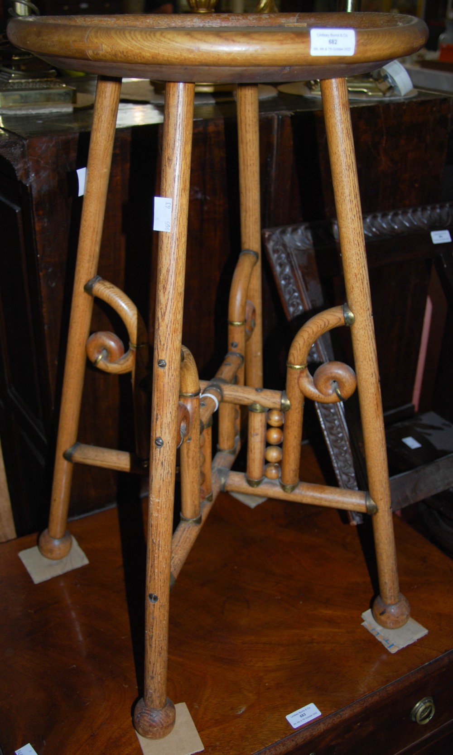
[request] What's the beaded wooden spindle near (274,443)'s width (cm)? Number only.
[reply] 1.8
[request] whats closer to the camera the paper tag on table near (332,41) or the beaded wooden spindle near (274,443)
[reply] paper tag on table
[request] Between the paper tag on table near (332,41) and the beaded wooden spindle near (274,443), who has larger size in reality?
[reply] beaded wooden spindle
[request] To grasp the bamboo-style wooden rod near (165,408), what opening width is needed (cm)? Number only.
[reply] 2.5
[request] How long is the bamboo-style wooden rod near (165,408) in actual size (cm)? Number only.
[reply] 69.5
